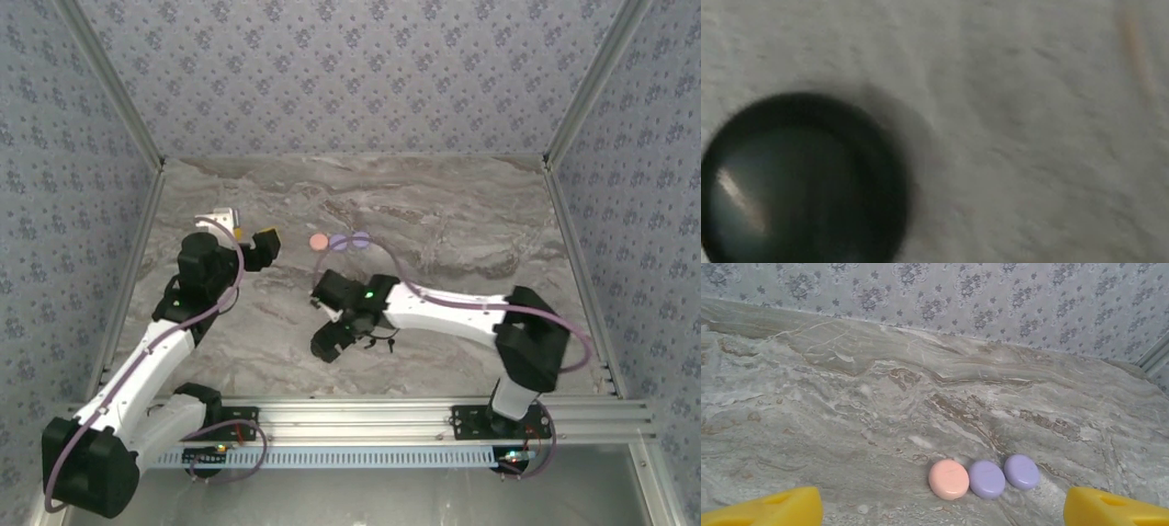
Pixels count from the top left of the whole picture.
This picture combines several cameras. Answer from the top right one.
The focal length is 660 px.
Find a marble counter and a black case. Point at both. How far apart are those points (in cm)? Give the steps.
Marble counter: pixel (1099, 56), depth ~ 14.4 cm
Black case: pixel (799, 203), depth ~ 14.3 cm
Gap across the image ~ 7.3 cm
Depth gap = 14.4 - 14.3 = 0.1 cm
Distance = sqrt(gap across the image**2 + depth gap**2) = sqrt(7.3**2 + 0.1**2) = 7.3 cm
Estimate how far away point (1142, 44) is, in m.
0.14
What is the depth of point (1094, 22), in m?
0.14
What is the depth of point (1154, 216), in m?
0.15
